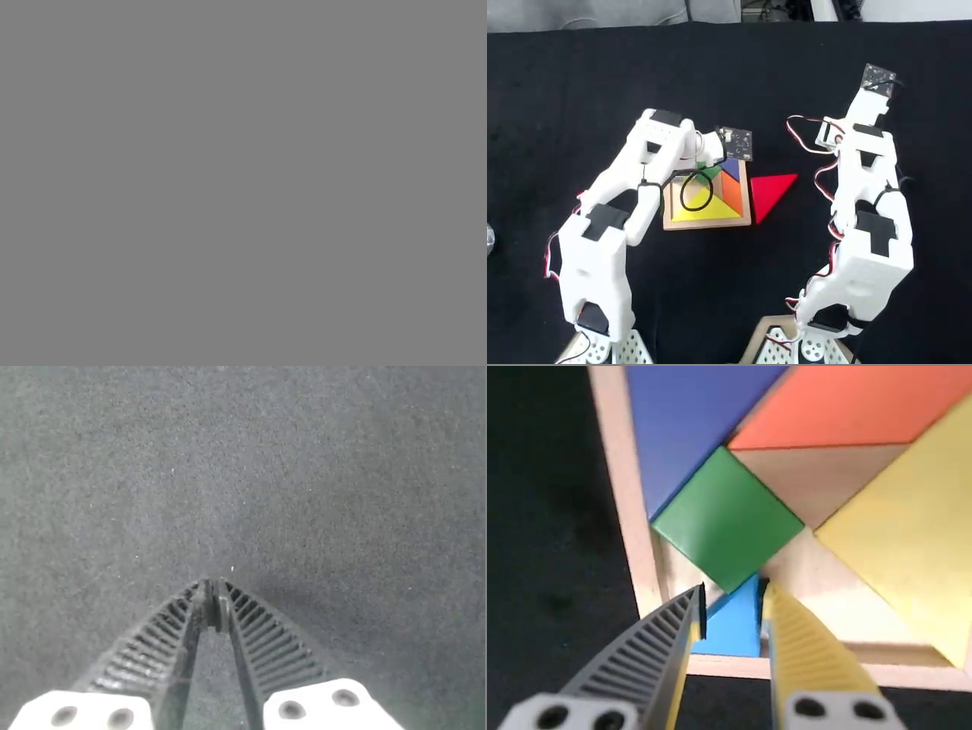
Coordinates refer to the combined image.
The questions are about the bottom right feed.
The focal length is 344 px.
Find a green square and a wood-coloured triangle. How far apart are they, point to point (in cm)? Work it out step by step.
Green square: pixel (727, 521), depth ≈ 11.3 cm
Wood-coloured triangle: pixel (820, 480), depth ≈ 10.6 cm
Offset in the image plane ≈ 3.1 cm
Depth offset = 11.3 - 10.6 = 0.7 cm
Distance = sqrt(offset in the image plane^2 + depth offset^2) = sqrt(3.1^2 + 0.7^2) = 3.2 cm
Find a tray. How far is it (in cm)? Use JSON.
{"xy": [611, 442], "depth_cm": 10.6}
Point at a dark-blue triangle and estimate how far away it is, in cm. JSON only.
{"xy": [693, 411], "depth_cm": 10.3}
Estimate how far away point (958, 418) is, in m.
0.09
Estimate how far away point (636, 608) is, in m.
0.14
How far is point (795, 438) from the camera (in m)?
0.10
